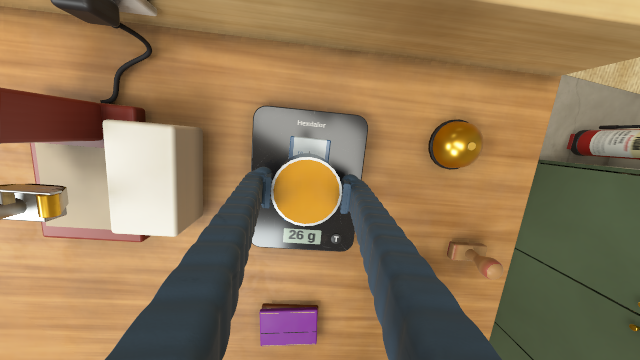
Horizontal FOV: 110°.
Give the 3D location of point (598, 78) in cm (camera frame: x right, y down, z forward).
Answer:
(156.4, -57.0, 128.2)

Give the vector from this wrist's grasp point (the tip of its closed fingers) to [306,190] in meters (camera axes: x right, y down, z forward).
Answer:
(0.001, 0.000, -0.022)

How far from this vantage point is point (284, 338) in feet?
1.318

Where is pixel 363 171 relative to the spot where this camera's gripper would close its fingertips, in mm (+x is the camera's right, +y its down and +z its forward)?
(88, -26, 69)

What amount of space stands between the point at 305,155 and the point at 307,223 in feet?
0.286

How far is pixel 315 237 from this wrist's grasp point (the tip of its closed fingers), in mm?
104

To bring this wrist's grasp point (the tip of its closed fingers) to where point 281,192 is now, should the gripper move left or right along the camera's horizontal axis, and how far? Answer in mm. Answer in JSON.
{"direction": "left", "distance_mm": 29}

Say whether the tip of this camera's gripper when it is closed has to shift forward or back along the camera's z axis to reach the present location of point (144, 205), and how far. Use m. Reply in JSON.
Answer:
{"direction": "back", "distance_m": 0.023}

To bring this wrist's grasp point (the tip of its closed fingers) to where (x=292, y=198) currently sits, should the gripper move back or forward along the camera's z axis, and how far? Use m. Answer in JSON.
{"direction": "back", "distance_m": 0.021}

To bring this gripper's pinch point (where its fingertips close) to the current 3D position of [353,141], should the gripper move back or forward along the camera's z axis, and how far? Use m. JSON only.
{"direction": "forward", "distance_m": 0.040}

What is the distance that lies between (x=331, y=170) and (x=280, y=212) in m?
0.082

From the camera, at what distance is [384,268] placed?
0.351ft

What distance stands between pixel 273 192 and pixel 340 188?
8.2 centimetres

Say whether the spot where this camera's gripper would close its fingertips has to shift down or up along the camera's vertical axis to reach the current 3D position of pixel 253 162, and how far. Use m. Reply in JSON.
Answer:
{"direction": "up", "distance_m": 0.038}

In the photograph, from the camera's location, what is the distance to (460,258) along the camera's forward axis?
0.394 m

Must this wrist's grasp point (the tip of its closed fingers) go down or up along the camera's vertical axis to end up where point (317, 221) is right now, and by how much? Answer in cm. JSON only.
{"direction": "down", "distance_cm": 4.0}

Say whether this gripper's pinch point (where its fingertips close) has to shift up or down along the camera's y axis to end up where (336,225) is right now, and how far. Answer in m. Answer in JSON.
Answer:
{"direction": "down", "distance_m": 0.061}

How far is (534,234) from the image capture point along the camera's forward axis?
52.19 inches

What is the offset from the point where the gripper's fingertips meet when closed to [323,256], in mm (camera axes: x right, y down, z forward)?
(24, 120, 93)

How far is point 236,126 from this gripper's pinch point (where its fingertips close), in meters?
0.149
